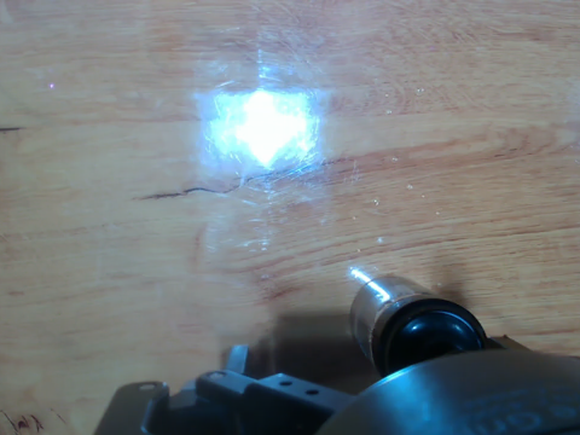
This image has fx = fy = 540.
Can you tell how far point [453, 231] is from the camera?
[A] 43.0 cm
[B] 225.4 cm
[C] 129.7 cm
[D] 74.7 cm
A

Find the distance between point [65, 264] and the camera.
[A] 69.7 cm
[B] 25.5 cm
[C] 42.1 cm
C

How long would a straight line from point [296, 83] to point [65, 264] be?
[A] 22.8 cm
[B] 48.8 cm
A

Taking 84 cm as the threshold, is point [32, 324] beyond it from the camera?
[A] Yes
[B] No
B

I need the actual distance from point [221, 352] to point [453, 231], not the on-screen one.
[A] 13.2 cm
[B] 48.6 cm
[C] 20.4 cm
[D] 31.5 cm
C

